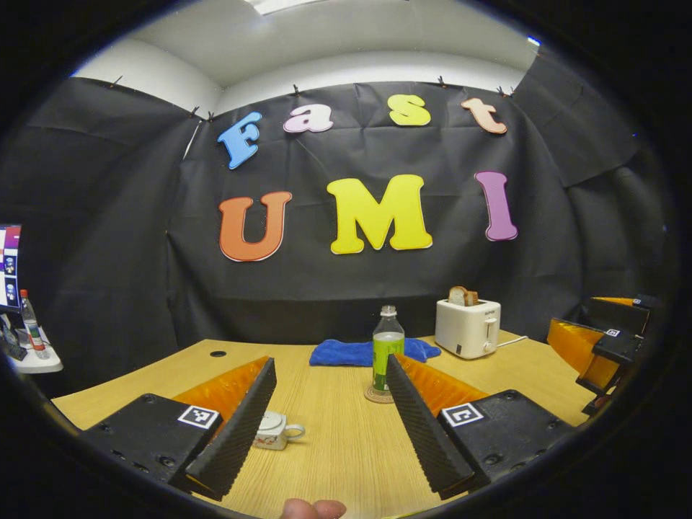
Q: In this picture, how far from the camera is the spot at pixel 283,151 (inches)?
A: 33.2 in
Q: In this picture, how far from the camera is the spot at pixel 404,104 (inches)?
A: 31.7 in
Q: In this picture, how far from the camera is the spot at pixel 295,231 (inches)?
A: 31.3 in
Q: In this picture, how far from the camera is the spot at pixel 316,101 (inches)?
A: 34.7 in
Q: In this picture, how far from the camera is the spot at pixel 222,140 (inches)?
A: 34.4 in
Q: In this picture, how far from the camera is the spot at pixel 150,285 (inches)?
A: 26.5 in
